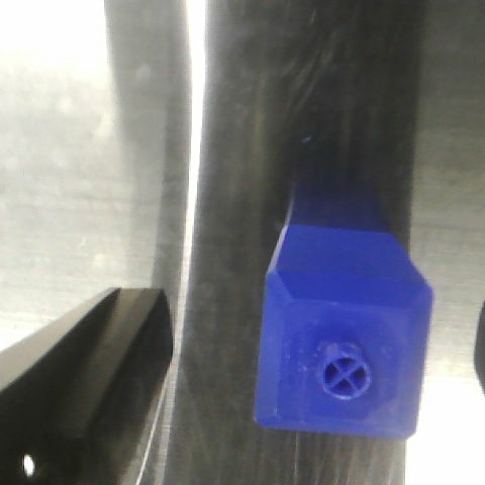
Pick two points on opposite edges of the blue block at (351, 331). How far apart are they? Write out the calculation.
Physical span: about 4.4 cm
Opposite edges: (263, 323), (427, 338)
Apparent span = sqrt((427 - 263)^2 + (338 - 323)^2) = 165 px
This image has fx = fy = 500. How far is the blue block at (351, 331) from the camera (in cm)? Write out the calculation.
Depth = focal length * physical span / apparent span = 500 * 4.4 / 165 = 13.3 cm
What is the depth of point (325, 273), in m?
0.136
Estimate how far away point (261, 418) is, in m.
0.135
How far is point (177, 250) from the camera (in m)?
0.202
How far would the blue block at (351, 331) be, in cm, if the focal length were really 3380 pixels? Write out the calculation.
Depth = focal length * physical span / apparent span = 3380 * 4.4 / 165 = 90.1 cm
